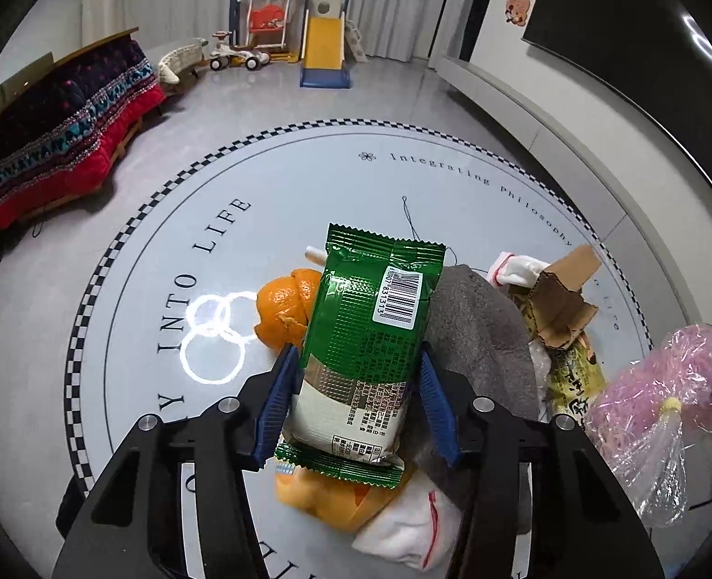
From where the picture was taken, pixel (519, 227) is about 34.4 cm away.
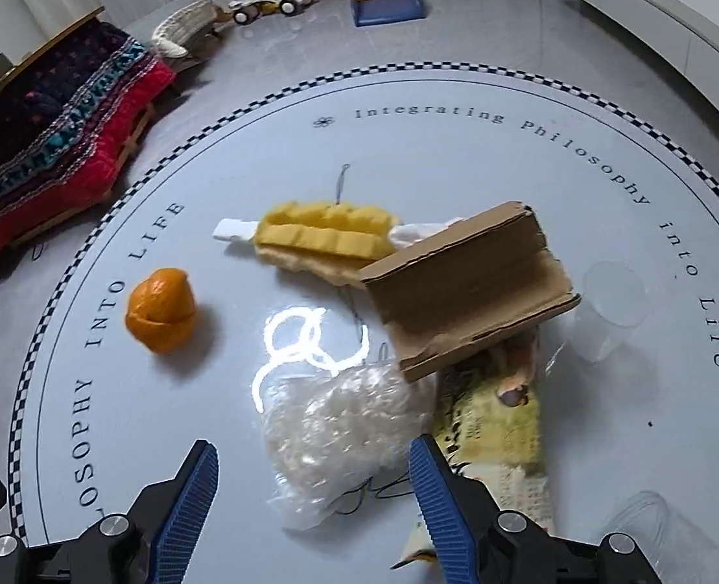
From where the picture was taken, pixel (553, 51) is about 132.4 cm away.
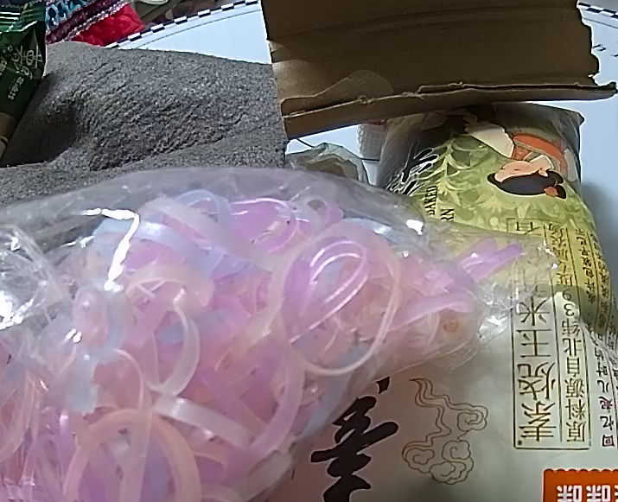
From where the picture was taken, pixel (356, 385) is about 7.3 cm away.
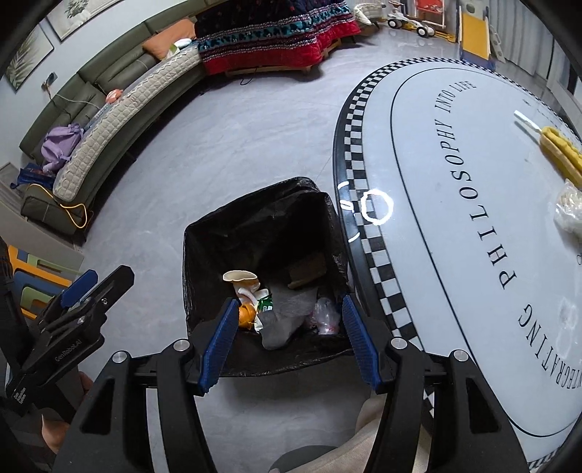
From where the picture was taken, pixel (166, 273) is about 74.0 cm away.
